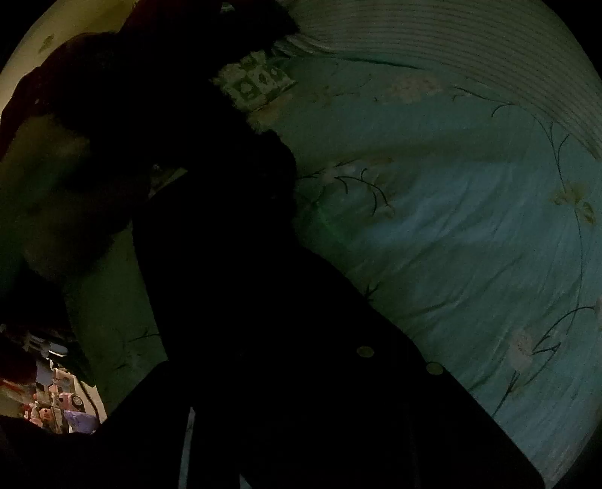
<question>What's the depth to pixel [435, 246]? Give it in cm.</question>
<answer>15.0</answer>
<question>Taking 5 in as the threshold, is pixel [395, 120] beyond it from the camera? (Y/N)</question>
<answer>Y.</answer>
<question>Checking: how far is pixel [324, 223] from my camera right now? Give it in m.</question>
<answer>0.198</answer>
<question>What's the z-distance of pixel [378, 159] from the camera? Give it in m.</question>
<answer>0.191</answer>
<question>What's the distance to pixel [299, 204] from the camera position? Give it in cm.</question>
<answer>21.6</answer>
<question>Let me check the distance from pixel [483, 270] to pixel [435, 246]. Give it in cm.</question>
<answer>4.3</answer>
